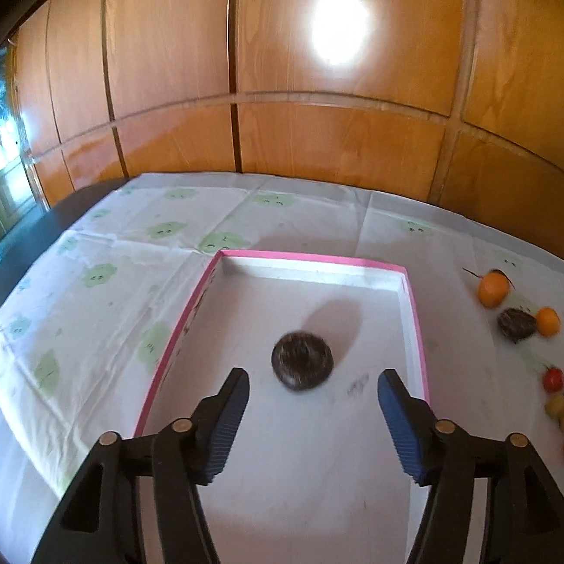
From where this photo was taken, how far away is the pink-rimmed white tray at (414,321)? I need it in m.
Roughly 0.201 m
Looking at the picture, what's the actual width of the dark round fruit at (301,360)? I need it in m.
Roughly 0.043 m
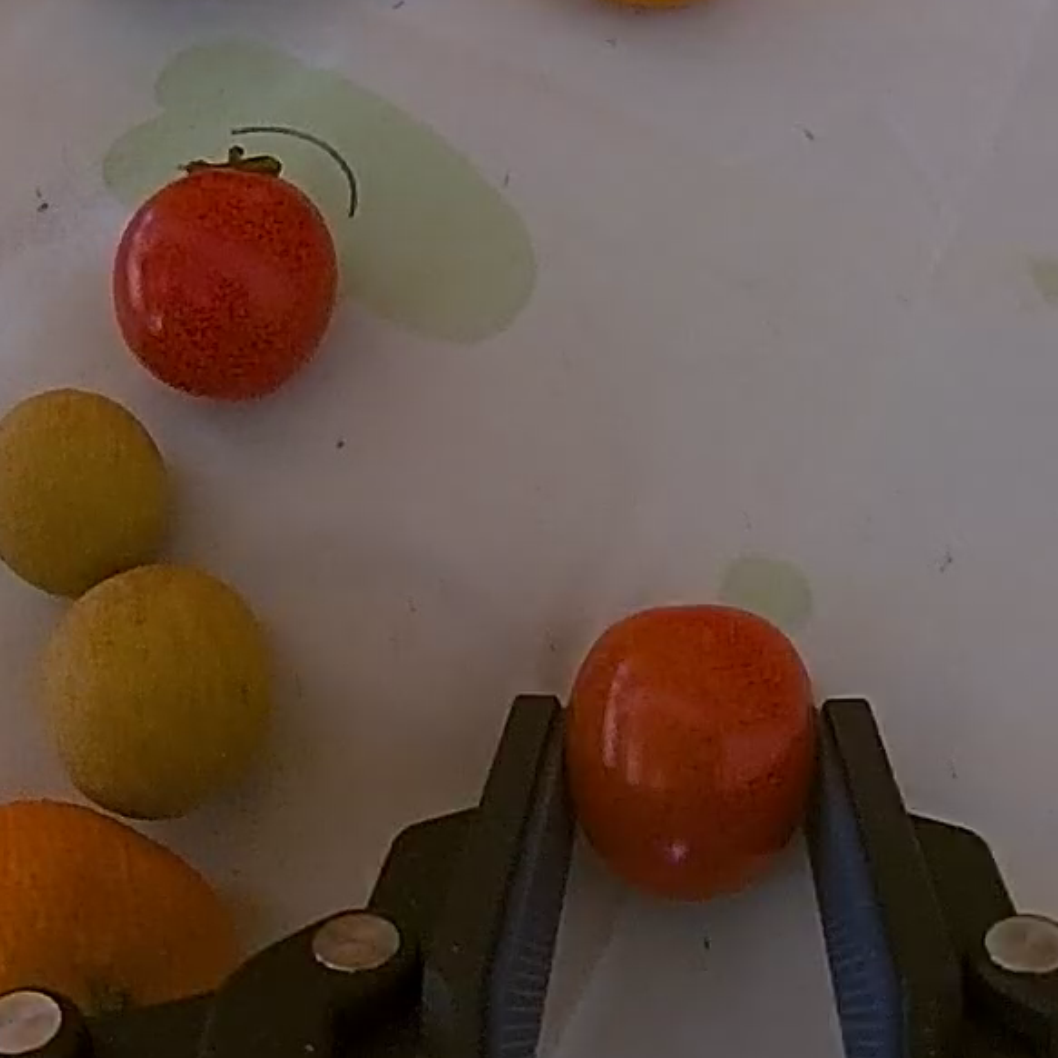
From where this photo was taken, how far away is the tomato at (688,748)? I need it in m.
Roughly 0.104 m
Looking at the picture, what's the actual width of the tomato at (688,748)? I need it in m.
Roughly 0.025 m
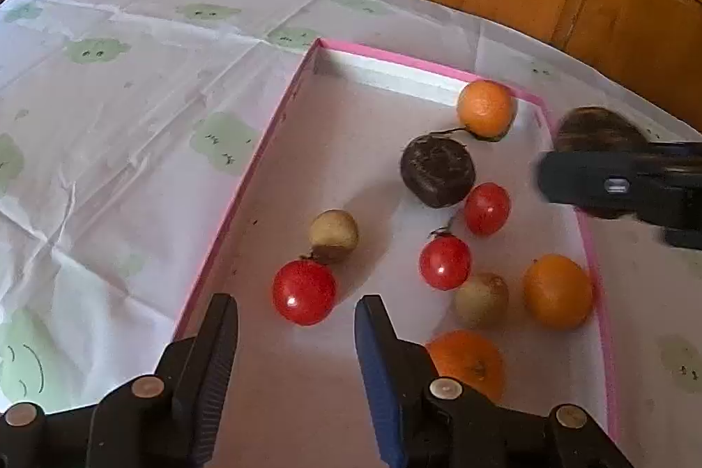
From where this photo was taken, how far away is the pink-rimmed tray at (247,190)? I need it in m.
Roughly 0.209 m
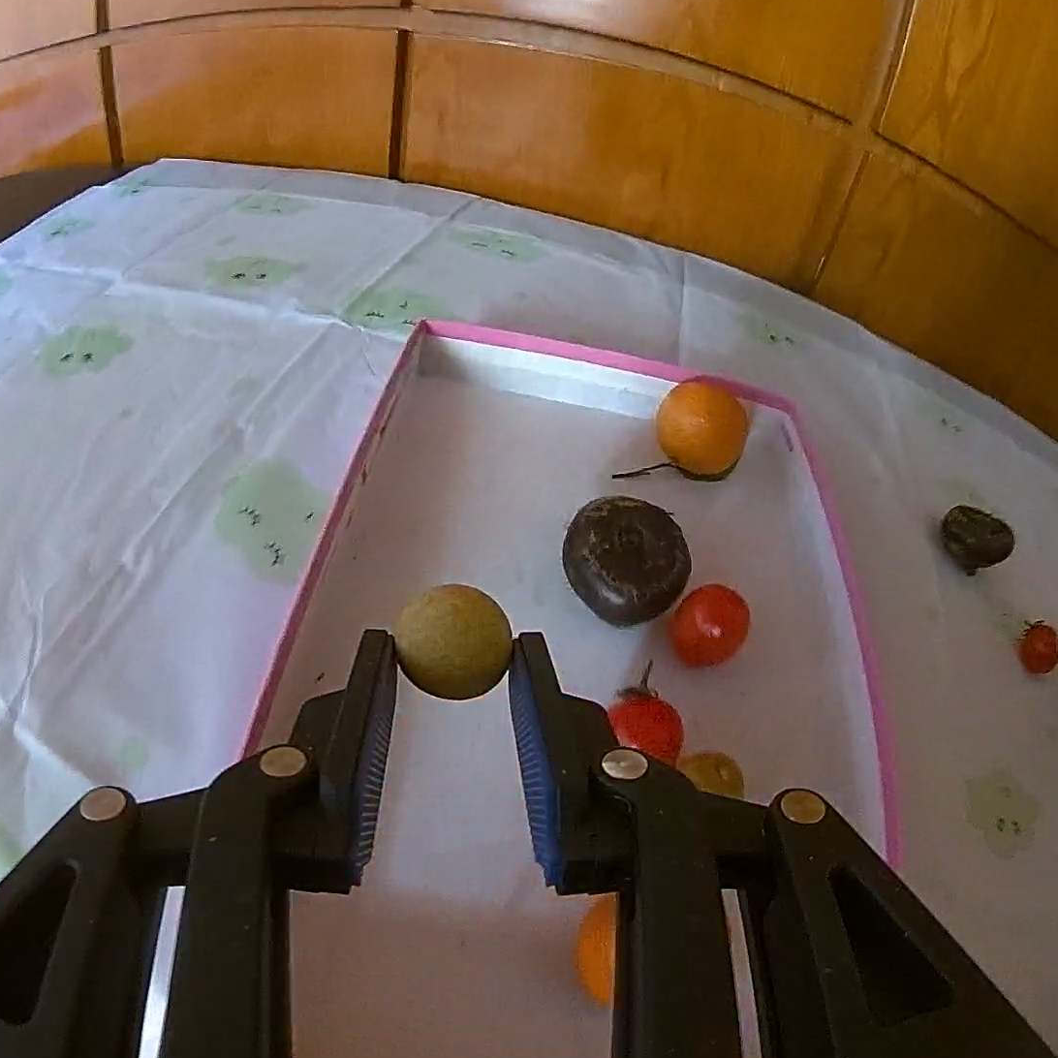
From where this photo was taken, how far away is the small yellowish fruit at (712,771)? I need it in m.
Roughly 0.137 m
